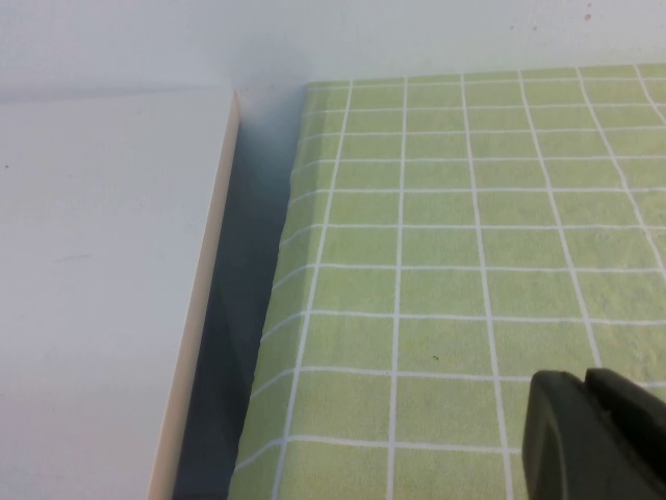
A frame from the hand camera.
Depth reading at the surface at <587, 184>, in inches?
About 16.5 in.
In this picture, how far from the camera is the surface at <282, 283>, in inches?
About 14.8 in.
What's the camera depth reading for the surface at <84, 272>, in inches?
About 15.4 in.
